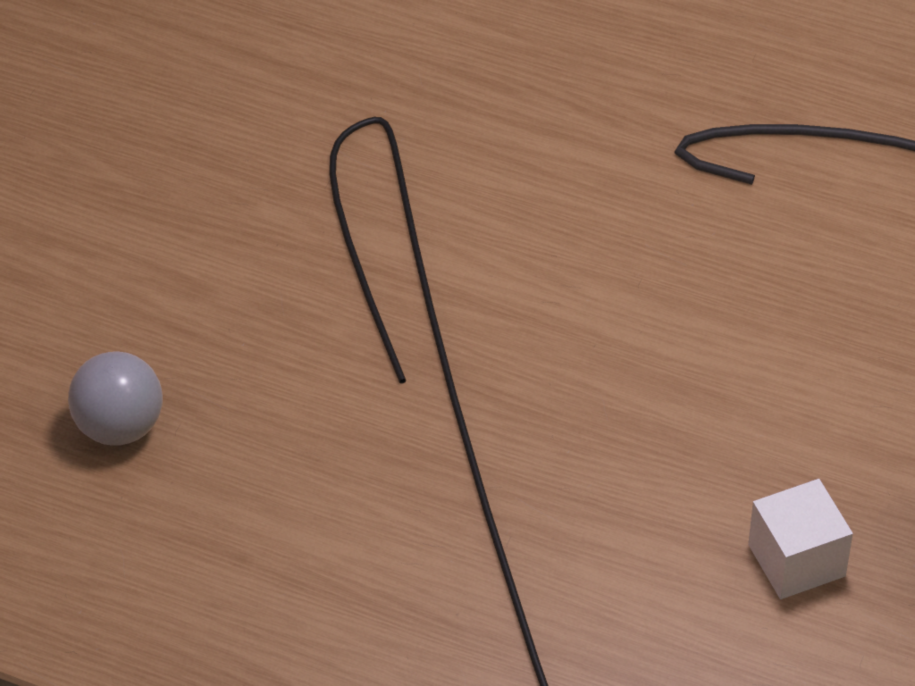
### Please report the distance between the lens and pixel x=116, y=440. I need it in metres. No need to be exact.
1.3

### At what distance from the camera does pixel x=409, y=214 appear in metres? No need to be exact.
1.4

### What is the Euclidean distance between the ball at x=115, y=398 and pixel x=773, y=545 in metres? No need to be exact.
0.3

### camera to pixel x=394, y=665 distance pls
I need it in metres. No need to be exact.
1.3

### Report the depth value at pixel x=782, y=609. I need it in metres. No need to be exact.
1.3

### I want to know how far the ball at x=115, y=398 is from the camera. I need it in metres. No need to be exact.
1.3

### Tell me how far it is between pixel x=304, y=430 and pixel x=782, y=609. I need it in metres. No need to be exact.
0.2

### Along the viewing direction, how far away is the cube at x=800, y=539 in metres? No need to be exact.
1.3

